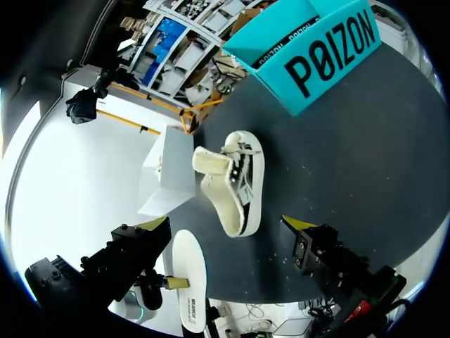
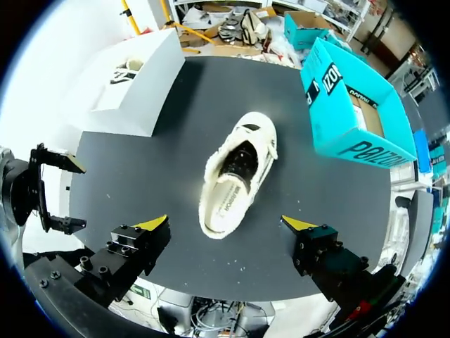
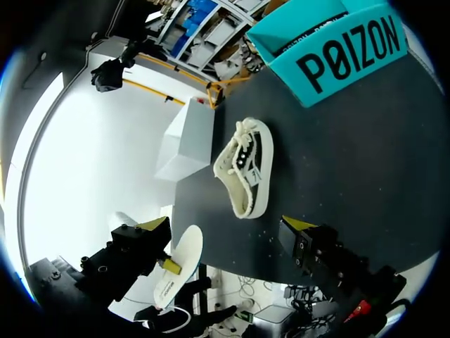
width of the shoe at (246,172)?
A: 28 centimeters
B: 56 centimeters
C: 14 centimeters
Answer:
C
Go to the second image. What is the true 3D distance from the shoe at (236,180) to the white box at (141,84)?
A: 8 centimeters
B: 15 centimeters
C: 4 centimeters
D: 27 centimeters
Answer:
D
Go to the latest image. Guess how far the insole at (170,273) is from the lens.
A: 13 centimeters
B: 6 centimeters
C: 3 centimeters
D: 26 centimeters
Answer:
D
